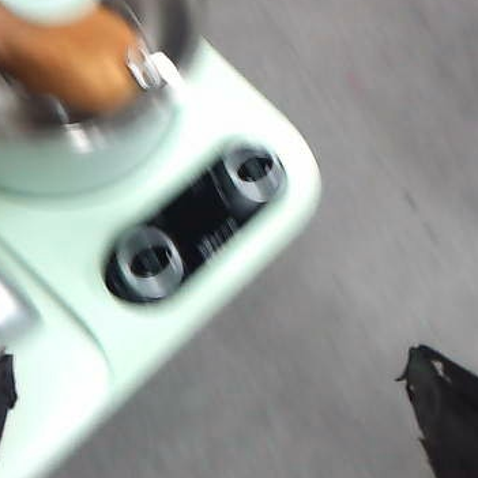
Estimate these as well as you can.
Right or left: which way to slide the gripper toward the potato at [55, 53]?
=> left
Up or down, in the image from the gripper's camera, to point the fingers at the potato at [55, 53]?
=> up
how far is the potato at [55, 53] in front of gripper along the direction its pointing
=> approx. 7.9 inches
